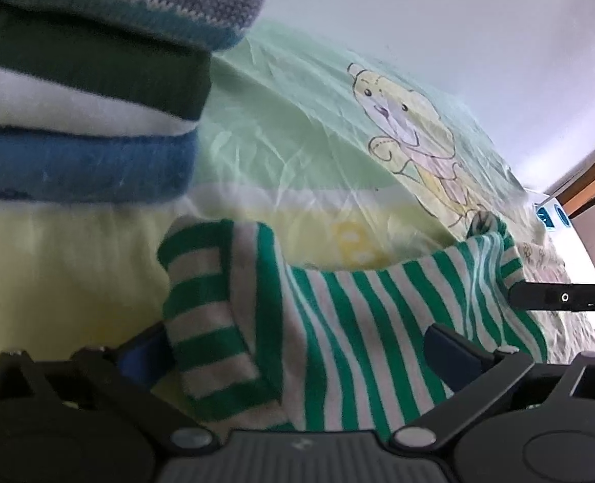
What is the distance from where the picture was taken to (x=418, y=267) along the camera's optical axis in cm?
21.4

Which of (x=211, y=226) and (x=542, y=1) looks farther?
(x=542, y=1)

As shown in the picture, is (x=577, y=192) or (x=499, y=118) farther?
(x=577, y=192)

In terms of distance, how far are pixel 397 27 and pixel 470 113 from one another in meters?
0.220

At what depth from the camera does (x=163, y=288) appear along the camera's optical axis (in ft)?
0.540

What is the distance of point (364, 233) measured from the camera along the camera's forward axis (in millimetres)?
253

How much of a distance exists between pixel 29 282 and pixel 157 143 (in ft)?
0.268

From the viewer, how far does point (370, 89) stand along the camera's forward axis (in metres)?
0.387

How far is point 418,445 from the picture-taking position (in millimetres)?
57

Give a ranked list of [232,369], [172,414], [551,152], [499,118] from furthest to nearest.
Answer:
[551,152]
[499,118]
[232,369]
[172,414]

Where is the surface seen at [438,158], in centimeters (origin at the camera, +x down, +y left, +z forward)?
(-8.9, -15.1, 38.5)

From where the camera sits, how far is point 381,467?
0.052 meters

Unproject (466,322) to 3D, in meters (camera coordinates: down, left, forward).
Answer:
(0.048, -0.098, 0.204)

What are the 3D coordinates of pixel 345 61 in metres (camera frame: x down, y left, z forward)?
(-0.199, -0.052, 0.388)

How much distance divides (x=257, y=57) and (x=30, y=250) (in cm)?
25.1

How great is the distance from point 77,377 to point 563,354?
1.344 feet

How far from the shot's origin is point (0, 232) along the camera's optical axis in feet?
0.431

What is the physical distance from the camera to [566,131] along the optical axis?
2.639ft

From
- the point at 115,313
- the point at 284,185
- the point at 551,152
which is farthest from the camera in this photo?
the point at 551,152

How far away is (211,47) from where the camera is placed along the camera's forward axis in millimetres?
119

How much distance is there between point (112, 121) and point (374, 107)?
308 mm

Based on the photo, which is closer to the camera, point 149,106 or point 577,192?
point 149,106

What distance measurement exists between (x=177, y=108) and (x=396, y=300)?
0.143m
